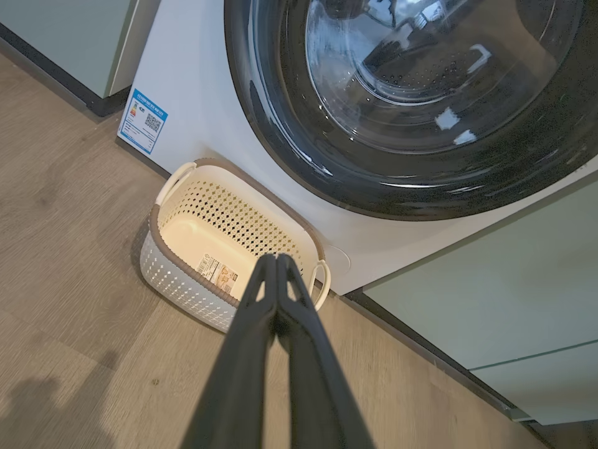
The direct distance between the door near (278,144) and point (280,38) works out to 14.1 cm.
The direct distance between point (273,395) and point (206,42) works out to 58.9 cm.
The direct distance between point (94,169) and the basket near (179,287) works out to 30.3 cm.
